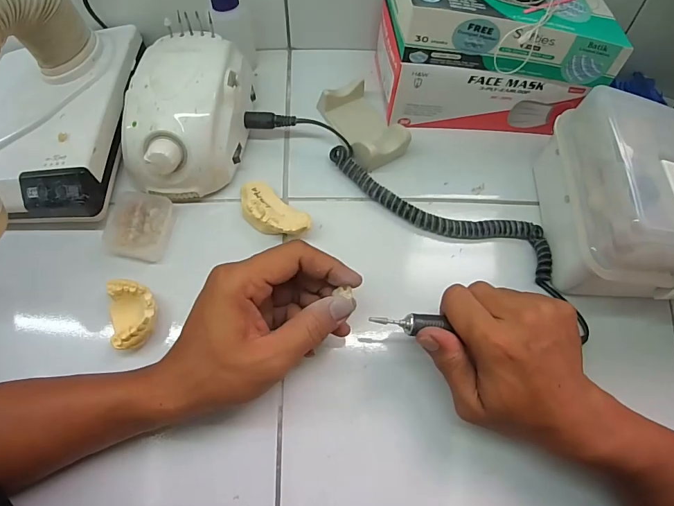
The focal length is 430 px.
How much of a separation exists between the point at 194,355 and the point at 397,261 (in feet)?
0.599

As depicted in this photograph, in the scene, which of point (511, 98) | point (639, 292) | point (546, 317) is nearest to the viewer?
point (546, 317)

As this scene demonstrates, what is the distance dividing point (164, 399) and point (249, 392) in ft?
0.184

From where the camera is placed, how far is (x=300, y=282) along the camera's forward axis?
30.0 cm

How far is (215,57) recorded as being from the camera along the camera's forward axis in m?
0.327

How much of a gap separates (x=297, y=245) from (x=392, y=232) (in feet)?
0.379

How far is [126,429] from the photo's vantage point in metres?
0.249

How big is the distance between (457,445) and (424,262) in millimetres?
153

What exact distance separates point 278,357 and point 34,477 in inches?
8.87

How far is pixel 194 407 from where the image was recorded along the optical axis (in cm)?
24.9

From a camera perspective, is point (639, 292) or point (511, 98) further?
point (511, 98)

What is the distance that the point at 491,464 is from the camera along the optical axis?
284mm

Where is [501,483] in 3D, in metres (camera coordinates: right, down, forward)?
(0.132, 0.178, 0.279)

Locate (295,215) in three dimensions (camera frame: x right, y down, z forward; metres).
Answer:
(-0.033, -0.030, 0.342)

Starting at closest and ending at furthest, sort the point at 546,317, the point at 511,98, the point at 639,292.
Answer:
1. the point at 546,317
2. the point at 639,292
3. the point at 511,98

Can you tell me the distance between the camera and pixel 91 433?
237 millimetres

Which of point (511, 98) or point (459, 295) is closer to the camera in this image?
point (459, 295)

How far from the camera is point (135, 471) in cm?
27.0

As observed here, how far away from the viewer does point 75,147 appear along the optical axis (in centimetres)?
30.0

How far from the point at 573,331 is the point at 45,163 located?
17.19 inches

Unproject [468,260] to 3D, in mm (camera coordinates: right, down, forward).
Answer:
(114, 7, 357)

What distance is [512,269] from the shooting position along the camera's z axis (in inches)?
14.05
